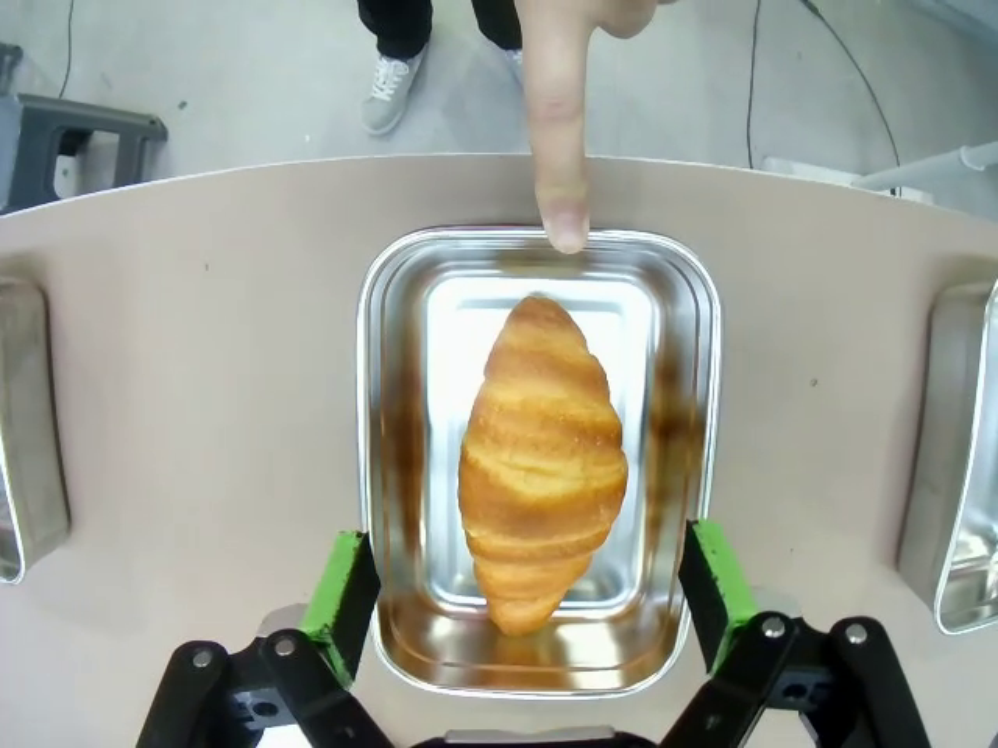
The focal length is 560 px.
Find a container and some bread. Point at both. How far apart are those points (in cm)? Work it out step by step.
Container: pixel (387, 390), depth ≈ 21.8 cm
Bread: pixel (540, 460), depth ≈ 20.6 cm
Difference across the image ≈ 6.4 cm
Depth difference = 21.8 − 20.6 = 1.2 cm
Straight-line distance = √(difference across the image² + depth difference²) = √(6.4² + 1.2²) = 6.5 cm
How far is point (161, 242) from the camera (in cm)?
24.6
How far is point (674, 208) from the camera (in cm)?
23.4
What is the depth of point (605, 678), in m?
0.216
